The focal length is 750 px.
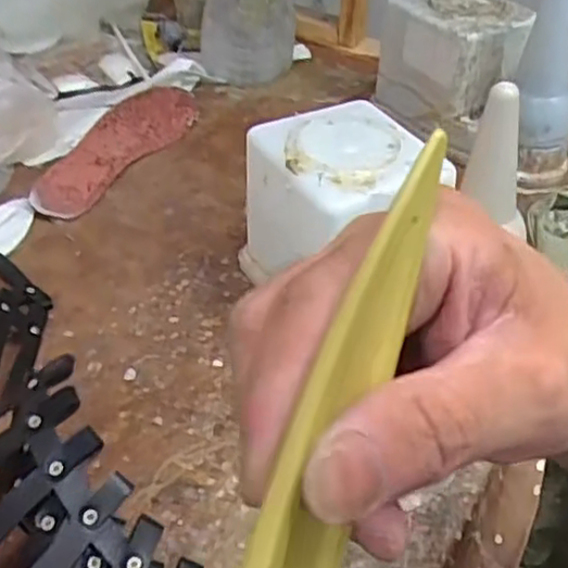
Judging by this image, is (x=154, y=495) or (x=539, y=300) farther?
(x=154, y=495)

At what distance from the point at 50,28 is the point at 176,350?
549 millimetres

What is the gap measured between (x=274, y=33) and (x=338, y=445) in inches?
28.18

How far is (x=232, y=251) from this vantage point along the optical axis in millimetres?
588

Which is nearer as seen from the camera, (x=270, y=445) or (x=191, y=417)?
(x=270, y=445)

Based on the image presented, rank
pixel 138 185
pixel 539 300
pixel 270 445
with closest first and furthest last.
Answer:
pixel 270 445, pixel 539 300, pixel 138 185

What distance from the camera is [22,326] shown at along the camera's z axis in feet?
1.638

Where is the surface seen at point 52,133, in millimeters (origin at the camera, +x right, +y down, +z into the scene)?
(-212, -138, 695)

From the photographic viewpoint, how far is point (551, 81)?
61.8 centimetres

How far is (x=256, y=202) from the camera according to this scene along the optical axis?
0.515 meters

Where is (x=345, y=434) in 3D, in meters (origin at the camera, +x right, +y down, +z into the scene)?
(0.012, 0.029, 0.146)

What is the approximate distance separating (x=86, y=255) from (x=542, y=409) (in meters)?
0.478

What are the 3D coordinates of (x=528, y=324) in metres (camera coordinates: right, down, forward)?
(0.056, 0.009, 0.171)

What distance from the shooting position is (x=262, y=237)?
52.4 centimetres

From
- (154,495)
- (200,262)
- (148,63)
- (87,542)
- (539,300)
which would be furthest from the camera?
(148,63)

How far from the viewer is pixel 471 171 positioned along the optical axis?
1.672 ft

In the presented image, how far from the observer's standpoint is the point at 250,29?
77.3 cm

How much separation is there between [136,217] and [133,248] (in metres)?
0.041

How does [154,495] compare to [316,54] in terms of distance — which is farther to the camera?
[316,54]

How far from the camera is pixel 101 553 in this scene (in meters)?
0.327

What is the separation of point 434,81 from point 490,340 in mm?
533

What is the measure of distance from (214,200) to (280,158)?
17.8 centimetres

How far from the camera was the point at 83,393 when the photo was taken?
1.558 feet
